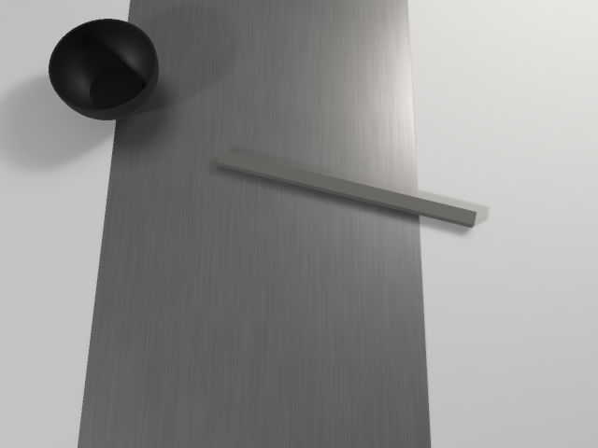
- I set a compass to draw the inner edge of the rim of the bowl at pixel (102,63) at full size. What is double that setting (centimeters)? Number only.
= 9.7
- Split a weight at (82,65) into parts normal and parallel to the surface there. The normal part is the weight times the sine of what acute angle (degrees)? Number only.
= 37
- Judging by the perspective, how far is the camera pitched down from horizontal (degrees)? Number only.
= 71
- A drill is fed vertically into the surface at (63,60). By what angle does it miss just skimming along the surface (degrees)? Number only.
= 12
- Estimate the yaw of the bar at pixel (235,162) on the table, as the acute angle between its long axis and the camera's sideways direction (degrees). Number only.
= 15
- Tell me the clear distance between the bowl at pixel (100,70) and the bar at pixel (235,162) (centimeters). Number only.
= 8.4
